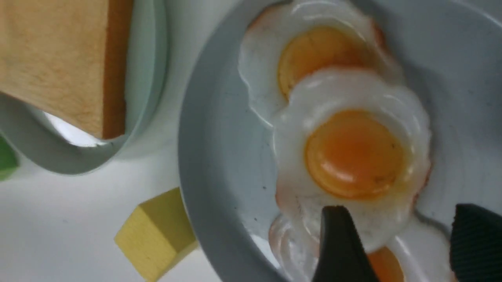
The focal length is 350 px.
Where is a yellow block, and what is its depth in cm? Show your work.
Position in the image: (157, 234)
Edge pixels: (127, 258), (185, 212)
Span in pixels = sqrt((185 - 127)^2 + (258 - 212)^2) = 74 px
Actual span: about 4.3 cm
Distance = focal length * actual span / span in pixels = 350 * 4.3 / 74 = 20.3 cm
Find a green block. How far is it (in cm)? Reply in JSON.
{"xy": [5, 160], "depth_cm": 29.6}
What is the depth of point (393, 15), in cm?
15.2
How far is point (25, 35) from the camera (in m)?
0.234
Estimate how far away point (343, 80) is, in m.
0.157
